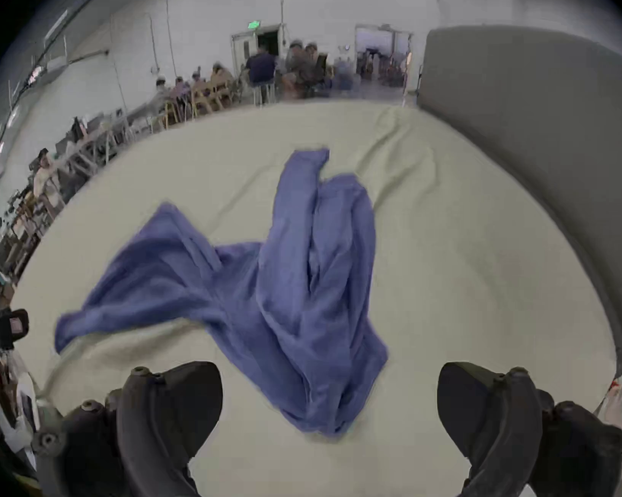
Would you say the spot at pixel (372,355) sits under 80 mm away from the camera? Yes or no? no
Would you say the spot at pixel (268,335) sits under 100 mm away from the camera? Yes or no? no
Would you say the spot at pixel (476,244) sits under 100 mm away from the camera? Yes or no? no
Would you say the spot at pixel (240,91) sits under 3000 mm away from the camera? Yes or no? no
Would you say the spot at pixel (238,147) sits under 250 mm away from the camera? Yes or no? no
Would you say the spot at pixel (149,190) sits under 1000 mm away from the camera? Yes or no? yes
